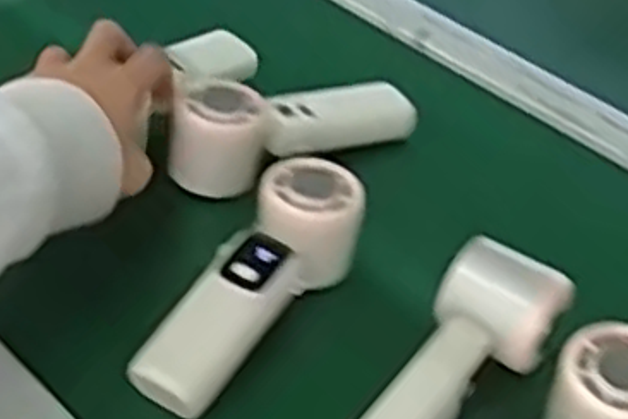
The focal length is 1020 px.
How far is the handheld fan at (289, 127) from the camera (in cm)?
65.2
